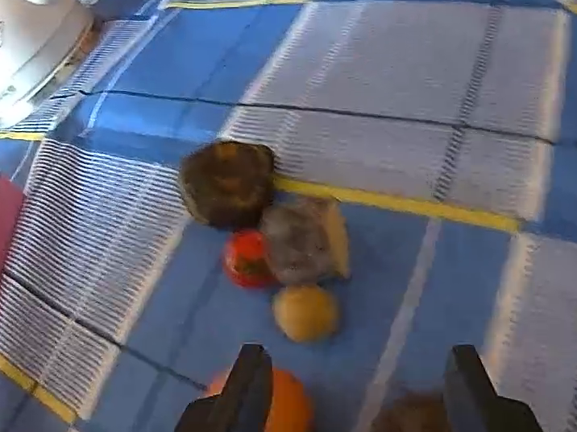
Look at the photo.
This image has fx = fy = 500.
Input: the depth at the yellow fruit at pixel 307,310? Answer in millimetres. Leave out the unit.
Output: 194
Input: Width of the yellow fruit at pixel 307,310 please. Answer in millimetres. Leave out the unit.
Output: 26
